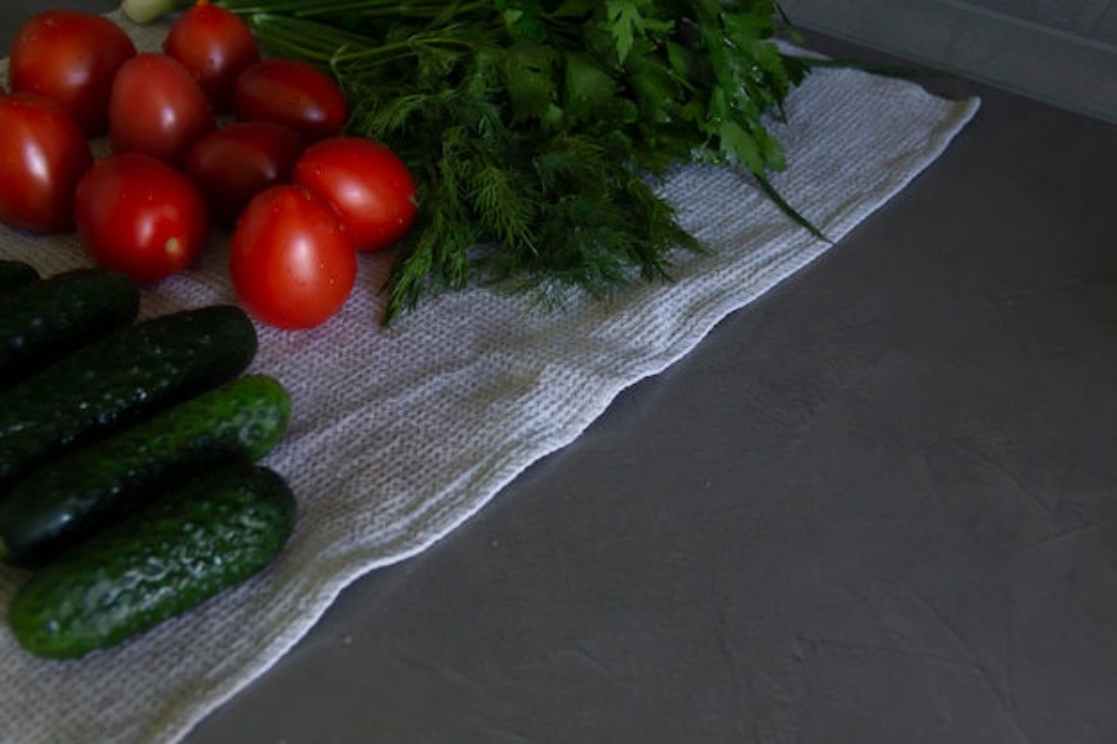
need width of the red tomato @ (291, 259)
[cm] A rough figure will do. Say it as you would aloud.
Five centimetres

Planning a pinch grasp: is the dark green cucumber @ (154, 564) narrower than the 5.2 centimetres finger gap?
Yes

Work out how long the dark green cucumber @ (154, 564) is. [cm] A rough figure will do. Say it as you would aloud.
Ten centimetres

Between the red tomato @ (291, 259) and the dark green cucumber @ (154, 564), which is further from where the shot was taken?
The red tomato

